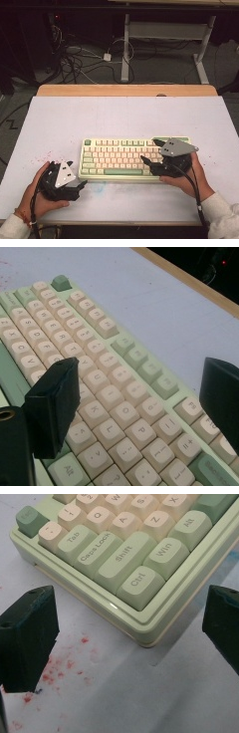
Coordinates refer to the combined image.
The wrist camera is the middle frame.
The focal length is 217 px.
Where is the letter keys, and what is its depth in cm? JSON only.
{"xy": [111, 396], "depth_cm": 17.1}
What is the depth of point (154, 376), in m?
0.189
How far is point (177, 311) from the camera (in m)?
0.345
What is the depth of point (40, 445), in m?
0.072
